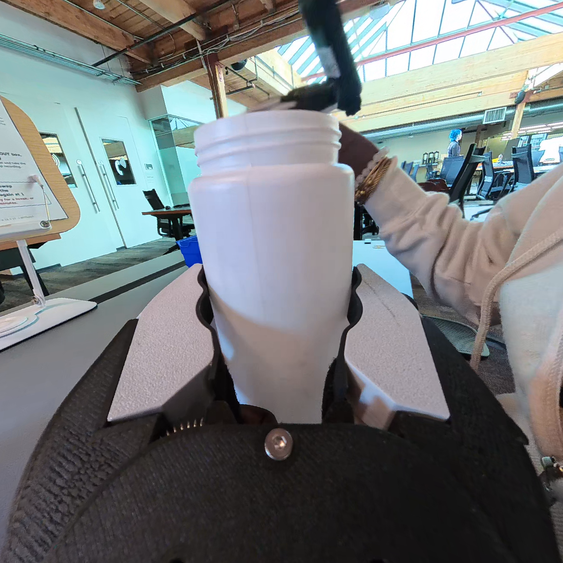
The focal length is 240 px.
<question>What's the range from the camera to the grey table located at (60,380)? Tell me briefly.</question>
<answer>Looks like 27.0 centimetres.</answer>
<question>What's the depth to the white stand located at (32,276)? Tell me briefly.</question>
<answer>Maybe 43.8 centimetres.</answer>
<question>Distance of the black lid located at (307,97) from the lens? Answer in a sentence.</question>
<answer>It's roughly 28.3 centimetres from the lens.</answer>
<question>Could you check which is nearer to the camera, the white bottle located at (274,213) or the spot at (66,88)? Answer in a sentence.</question>
<answer>The white bottle located at (274,213) sits closer.</answer>
<question>What distance separates the black lid located at (307,97) from the white bottle located at (274,213)? Tell me briefly.</question>
<answer>28.8 centimetres or so.</answer>
<question>I wonder if the spot at (508,91) is further away from the camera than the spot at (254,19).</question>
<answer>yes</answer>
